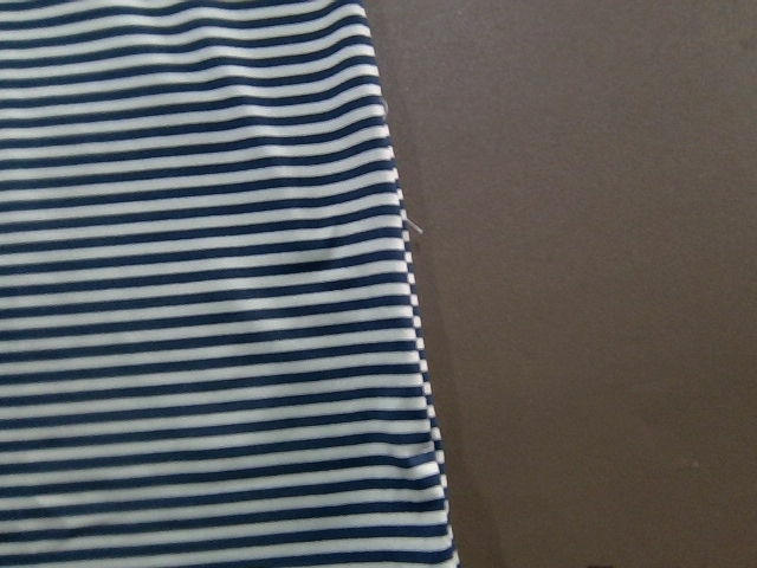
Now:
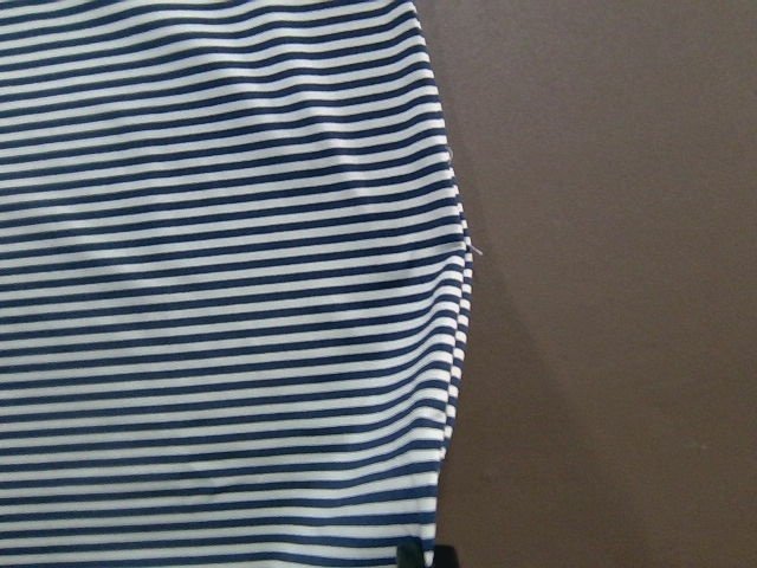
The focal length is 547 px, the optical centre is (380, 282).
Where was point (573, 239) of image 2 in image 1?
[538, 215]
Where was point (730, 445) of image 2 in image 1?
[727, 461]
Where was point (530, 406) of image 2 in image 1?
[490, 416]
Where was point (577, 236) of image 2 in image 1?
[544, 211]
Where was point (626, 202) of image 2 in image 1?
[599, 173]
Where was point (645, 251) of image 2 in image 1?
[622, 230]
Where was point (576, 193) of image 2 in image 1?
[542, 161]
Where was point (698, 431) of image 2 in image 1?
[689, 444]
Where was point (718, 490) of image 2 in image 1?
[715, 516]
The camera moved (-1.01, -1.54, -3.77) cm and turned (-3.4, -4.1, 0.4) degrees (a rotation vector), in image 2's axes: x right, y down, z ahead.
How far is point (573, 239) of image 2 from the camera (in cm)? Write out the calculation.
Same point in image 1: (538, 215)
Lens distortion: small
Corrected for the turn = (538, 215) rotated by (3.4, 4.1, -0.4) degrees = (582, 178)
Disparity in y = 178 - 239 = -61 px
Pixels from centre = 178 - 282 = -104 px
Depth = (focal length × move down - pixels from centre × move ahead) / disparity = (547 × (-1.54) - (-104) × (-3.77)) / (-61) = (-842.38 - 392.08) / (-61) = -1234.46 / (-61) = 20.2 cm
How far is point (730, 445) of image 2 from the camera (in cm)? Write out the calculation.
Same point in image 1: (727, 461)
Lens distortion: small
Corrected for the turn = (727, 461) rotated by (3.4, 4.1, -0.4) degrees = (779, 431)
Disparity in x = 779 - 730 = 49 px
Pixels from centre = 779 - 380 = 399 px
Depth = (focal length × move right - pixels from centre × move ahead) / disparity = (547 × (-1.01) - 399 × (-3.77)) / 49 = (-552.47 - (-1504.23)) / 49 = 951.76 / 49 = 19.4 cm
